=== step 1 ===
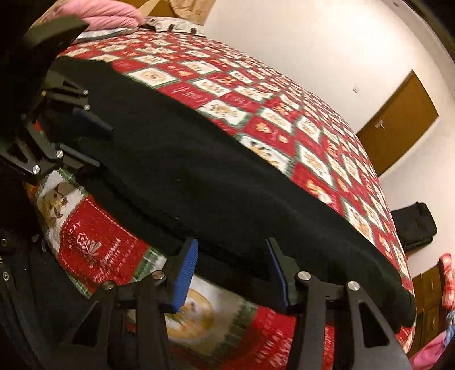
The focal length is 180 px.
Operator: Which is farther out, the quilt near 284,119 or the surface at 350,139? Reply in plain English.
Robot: The surface at 350,139, by depth.
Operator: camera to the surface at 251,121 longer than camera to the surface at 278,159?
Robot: Yes.
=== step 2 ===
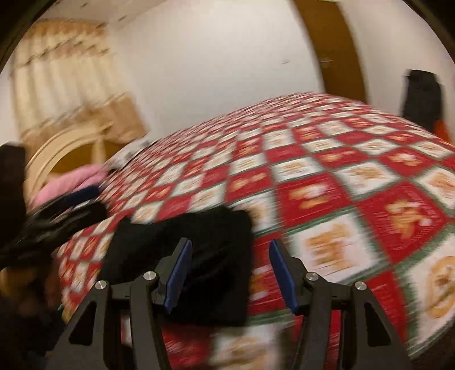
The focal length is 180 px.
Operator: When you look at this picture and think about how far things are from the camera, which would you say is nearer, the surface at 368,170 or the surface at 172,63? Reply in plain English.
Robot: That would be the surface at 368,170.
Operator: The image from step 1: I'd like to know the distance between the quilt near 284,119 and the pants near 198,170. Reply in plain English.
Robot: Looks like 319 mm.
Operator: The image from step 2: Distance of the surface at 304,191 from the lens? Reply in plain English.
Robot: 242 mm or so.
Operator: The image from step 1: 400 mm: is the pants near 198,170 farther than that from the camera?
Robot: No.
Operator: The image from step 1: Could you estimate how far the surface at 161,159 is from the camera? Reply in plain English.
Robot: The surface at 161,159 sits about 153 mm away.
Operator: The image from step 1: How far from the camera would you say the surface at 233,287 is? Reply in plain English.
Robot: It's roughly 118 mm from the lens.
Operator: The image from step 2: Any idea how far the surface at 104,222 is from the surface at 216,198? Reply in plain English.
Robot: 389 mm or so.
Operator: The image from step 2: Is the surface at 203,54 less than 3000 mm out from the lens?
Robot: Yes.
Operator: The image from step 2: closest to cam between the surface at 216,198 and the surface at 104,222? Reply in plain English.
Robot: The surface at 216,198 is closer.
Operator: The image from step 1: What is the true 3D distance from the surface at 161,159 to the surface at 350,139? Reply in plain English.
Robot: Close to 923 mm.
